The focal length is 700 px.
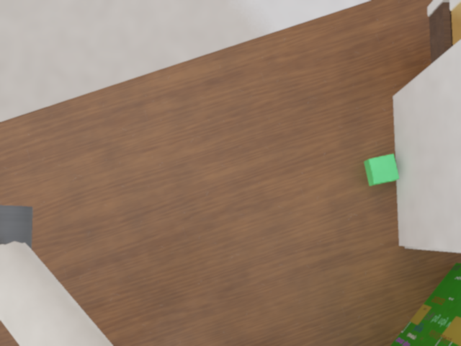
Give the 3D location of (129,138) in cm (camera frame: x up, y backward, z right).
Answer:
(4.7, -96.1, -13.9)

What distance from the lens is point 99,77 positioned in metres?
1.929

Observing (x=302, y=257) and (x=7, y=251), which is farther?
(x=302, y=257)

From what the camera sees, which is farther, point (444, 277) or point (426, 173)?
point (444, 277)

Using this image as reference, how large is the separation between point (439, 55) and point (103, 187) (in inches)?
18.38

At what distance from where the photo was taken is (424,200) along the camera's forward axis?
82.1 cm

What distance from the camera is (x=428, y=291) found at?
94.4 cm

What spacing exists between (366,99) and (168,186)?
0.298m

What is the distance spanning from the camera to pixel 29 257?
1.868 feet

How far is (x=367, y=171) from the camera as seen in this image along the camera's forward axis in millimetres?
947

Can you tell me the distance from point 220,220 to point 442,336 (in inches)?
12.71

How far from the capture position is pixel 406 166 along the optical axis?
901mm

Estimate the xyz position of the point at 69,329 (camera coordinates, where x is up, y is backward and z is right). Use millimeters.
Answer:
(-116, -519, -119)

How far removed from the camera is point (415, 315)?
0.937 m

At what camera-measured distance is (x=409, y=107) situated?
881mm

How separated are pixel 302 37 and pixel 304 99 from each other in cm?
8.8
